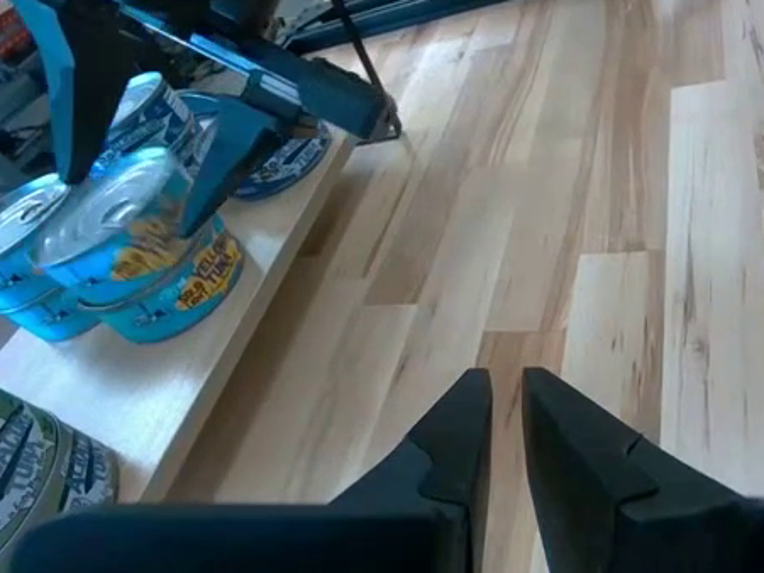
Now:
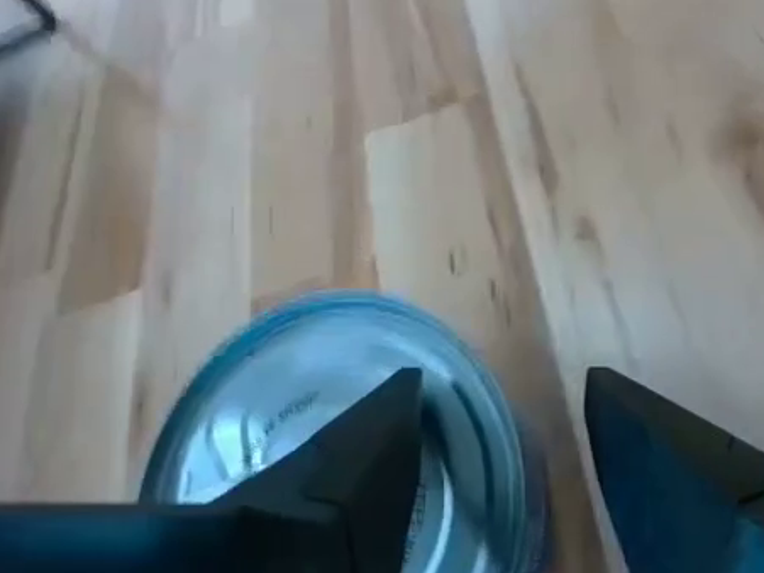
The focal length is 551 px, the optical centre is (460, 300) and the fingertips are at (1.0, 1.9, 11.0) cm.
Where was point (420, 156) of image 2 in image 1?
[612, 276]
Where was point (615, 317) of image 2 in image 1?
[705, 402]
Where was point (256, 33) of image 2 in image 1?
[527, 173]
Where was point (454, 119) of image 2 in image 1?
[640, 260]
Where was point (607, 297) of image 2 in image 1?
[703, 389]
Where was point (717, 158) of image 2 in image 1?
out of view
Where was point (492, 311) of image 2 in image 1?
[630, 378]
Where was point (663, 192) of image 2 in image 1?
[758, 340]
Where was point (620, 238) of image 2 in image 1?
[722, 358]
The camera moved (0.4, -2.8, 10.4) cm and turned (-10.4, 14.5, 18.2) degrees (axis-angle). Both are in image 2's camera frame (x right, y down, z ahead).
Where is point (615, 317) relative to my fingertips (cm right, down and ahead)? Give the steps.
Match in image 1: (705, 402)
Lens distortion: small
Without the rotation = (705, 402) rotated by (10.4, -14.5, -18.2) degrees = (555, 244)
Disparity in y = 244 - 317 = -73 px
Pixels from centre = 244 - 300 = -56 px
Depth = (focal length × move down - pixels from centre × move ahead) / disparity = (551 × (-2.8) - (-56) × 10.4) / (-73) = (-1542.8 - (-582.4)) / (-73) = -960.4 / (-73) = 13.2 cm
Right of the camera = (x - centre x) × depth / focal length = (615 - 460) × 13.2 / 551 = 3.7 cm
Down from the camera = (y - centre y) × depth / focal length = (317 - 300) × 13.2 / 551 = 0.4 cm
From the fingertips = (right, down, depth) - fingertips = (3.7, 0.4, 13.2) - (1.0, 1.9, 11.0) = (2.7, -1.5, 2.2) cm
Would closing now pinch that exact spot? no
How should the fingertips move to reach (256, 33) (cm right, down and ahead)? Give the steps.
Match in image 1: (527, 173)
Lens distortion: small
Without the rotation = (527, 173) rotated by (10.4, -14.5, -18.2) degrees = (325, 68)
Disparity in x = 325 - 256 = 69 px
Pixels from centre = 325 - 460 = -135 px
Depth = (focal length × move right - pixels from centre × move ahead) / disparity = (551 × 0.4 - (-135) × 10.4) / 69 = (220.4 - (-1404)) / 69 = 1624.4 / 69 = 23.5 cm
Right of the camera ≈ -8.8 cm
Down from the camera ≈ -11.5 cm
From the fingertips = (right, down, depth) - fingertips = (-8.8, -11.5, 23.5) - (1.0, 1.9, 11.0) = (-9.8, -13.4, 12.5) cm
Would closing now pinch that exact spot? no
